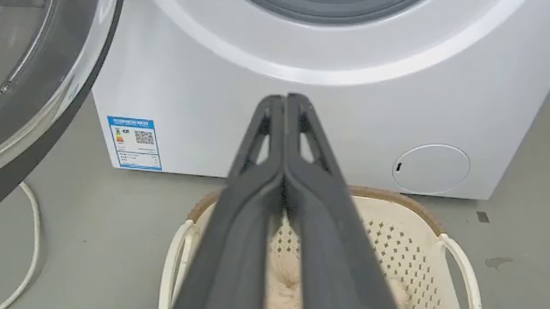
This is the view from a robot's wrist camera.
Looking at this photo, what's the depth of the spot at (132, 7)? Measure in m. 0.489 meters
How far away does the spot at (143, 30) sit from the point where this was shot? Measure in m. 0.513 meters
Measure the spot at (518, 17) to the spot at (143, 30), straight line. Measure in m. 0.441 meters
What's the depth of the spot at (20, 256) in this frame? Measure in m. 0.631 meters
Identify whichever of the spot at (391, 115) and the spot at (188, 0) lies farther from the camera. The spot at (391, 115)
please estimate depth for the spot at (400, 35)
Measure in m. 0.503 meters
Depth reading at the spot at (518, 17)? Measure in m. 0.450 meters
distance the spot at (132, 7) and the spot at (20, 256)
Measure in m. 0.388 meters
